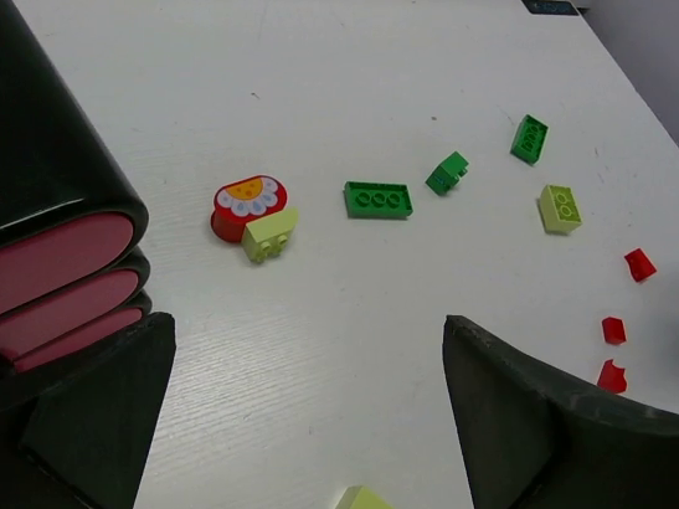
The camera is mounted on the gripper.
Prompt: In this picture, how far from the camera is the spot at (463,333), in mm? Number only.
Response: 128

Prompt: Say how far the spot at (544,10) is from the spot at (246,304). Give it in mm. Number only.
Response: 682

Prompt: Give me the range from the camera to the spot at (474,299). Give it in mm. Number only.
Response: 466

Prompt: What's the range from the camera to the spot at (490,217), in mm? Number only.
Response: 522

